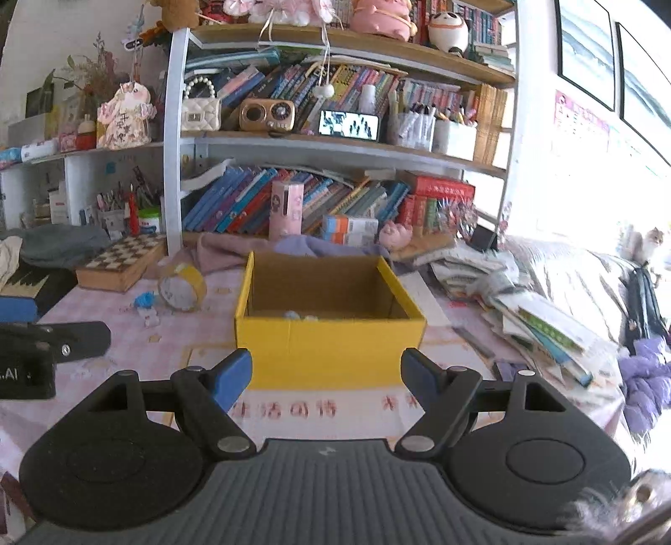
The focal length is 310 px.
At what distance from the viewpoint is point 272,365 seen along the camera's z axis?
1.288ft

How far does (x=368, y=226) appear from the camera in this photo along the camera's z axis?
85.7 cm

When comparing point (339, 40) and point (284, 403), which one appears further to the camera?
point (339, 40)

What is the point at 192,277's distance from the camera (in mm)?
543

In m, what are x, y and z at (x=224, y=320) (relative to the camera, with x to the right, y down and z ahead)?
(-0.184, 0.076, 0.552)

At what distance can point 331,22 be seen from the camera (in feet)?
1.971

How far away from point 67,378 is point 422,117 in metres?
0.930

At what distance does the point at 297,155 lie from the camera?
97.4 centimetres

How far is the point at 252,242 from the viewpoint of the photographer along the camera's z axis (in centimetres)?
75.5

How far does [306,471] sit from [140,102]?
0.892m

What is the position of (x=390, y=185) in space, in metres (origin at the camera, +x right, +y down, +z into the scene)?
(0.198, -0.283, 0.906)

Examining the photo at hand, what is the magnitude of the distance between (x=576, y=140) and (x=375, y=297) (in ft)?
4.583

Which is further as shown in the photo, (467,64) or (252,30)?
(467,64)

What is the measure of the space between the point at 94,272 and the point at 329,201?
2.110 feet

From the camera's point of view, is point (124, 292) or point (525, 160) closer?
point (124, 292)

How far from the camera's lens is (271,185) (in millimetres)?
836

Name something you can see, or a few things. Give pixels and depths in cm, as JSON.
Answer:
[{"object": "yellow box", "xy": [332, 349], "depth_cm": 39.0}]

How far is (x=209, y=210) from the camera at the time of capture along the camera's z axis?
0.846m
